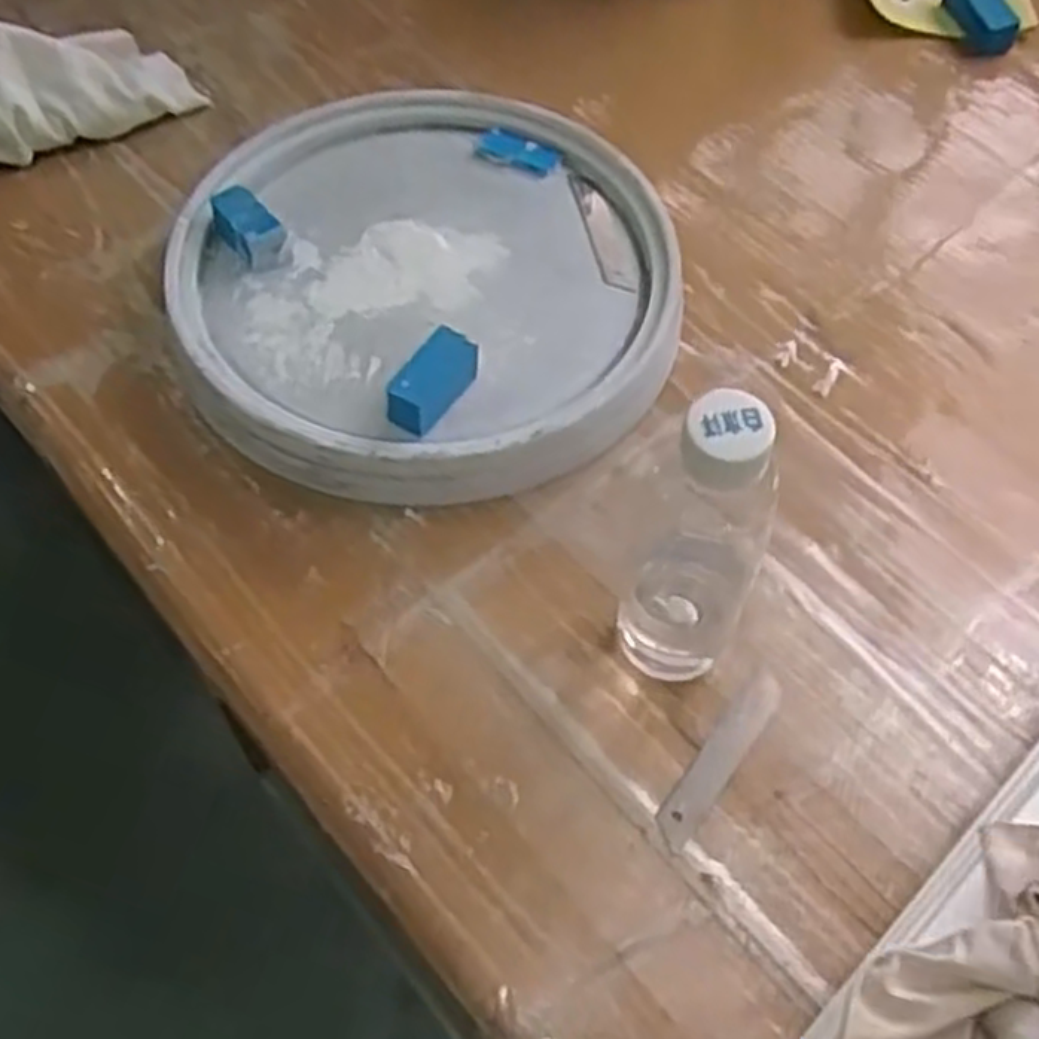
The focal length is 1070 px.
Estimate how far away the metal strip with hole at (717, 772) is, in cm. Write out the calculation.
Edge pixels: (773, 676), (664, 839)
True size ≈ 9.2 cm
Apparent size = sqrt((773 - 664)^2 + (839 - 676)^2) = 196 px
Distance = focal length * true size / apparent size = 1070 * 9.2 / 196 = 50.2 cm
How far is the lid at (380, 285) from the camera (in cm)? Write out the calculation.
Edge pixels: (163, 295), (681, 295)
True size ≈ 30.7 cm
Apparent size = 681 - 163 = 518 px
Distance = focal length * true size / apparent size = 1070 * 30.7 / 518 = 63.4 cm
